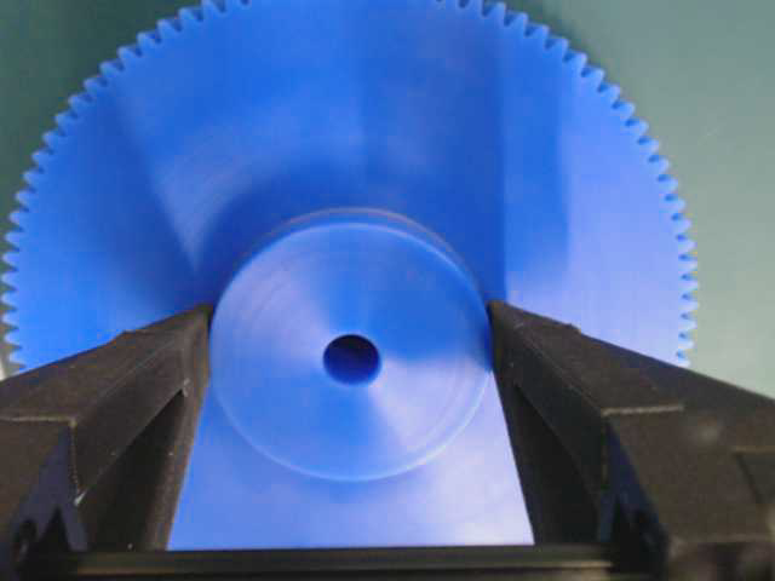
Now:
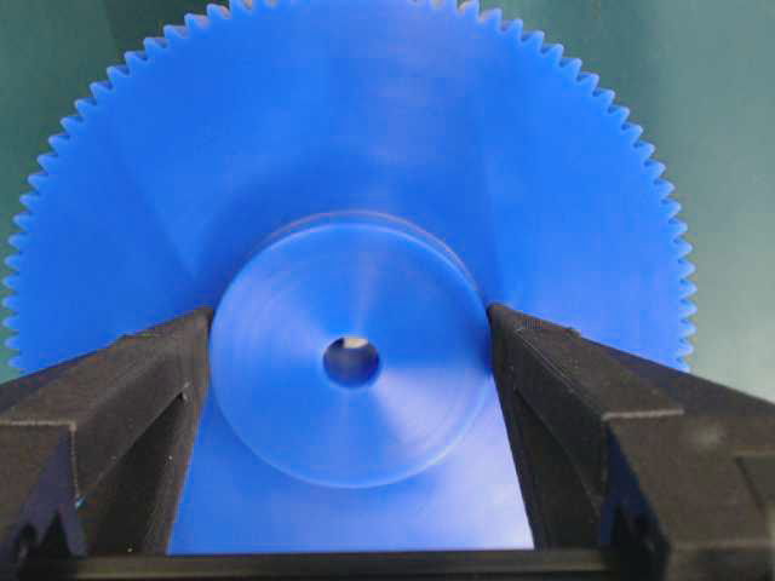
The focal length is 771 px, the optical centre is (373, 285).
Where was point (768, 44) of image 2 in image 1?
out of view
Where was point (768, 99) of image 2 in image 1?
out of view
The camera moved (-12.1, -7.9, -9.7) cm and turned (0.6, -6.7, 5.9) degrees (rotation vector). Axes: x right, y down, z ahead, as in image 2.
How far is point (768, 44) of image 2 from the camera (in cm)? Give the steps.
In image 1: out of view, so can't triangulate
Estimated depth ≈ 22.2 cm
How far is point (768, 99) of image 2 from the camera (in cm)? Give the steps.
In image 1: out of view, so can't triangulate
Estimated depth ≈ 22.7 cm
